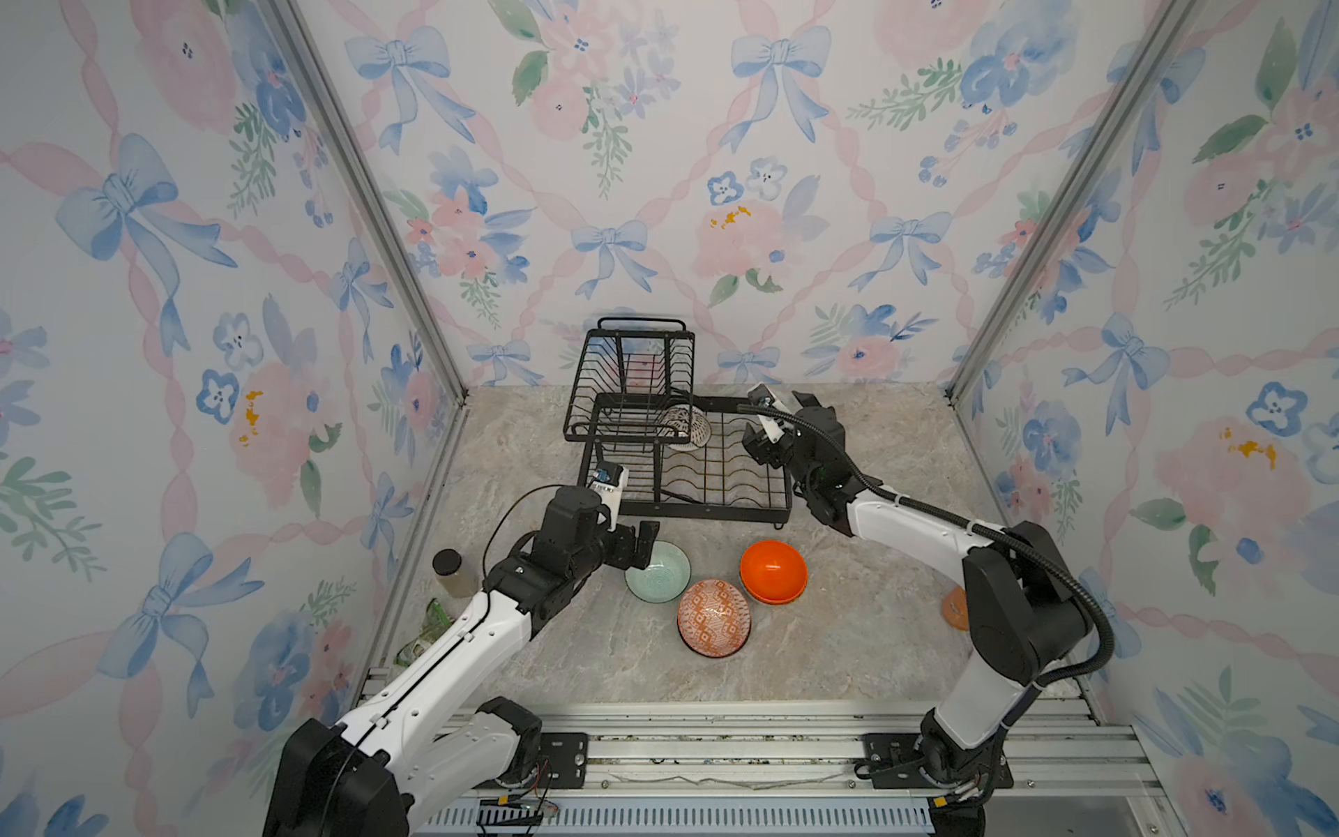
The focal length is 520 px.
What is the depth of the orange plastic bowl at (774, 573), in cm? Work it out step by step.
Actual size ≈ 12.5 cm
Opposite edges: (739, 573), (810, 573)
Size in the image = 810 − 739 = 71 px
Distance from the camera = focal length × actual size ÷ size in the image = 520 × 12.5 ÷ 71 = 91.5 cm
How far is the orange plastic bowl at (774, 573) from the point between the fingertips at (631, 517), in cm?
27.2
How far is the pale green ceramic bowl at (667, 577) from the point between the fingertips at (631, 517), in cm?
16.6
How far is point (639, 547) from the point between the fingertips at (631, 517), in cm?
9.6
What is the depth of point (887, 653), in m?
0.859
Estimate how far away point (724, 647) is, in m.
0.825
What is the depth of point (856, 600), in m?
0.914
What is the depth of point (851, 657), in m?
0.855
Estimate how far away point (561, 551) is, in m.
0.602
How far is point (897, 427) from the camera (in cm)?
117.2
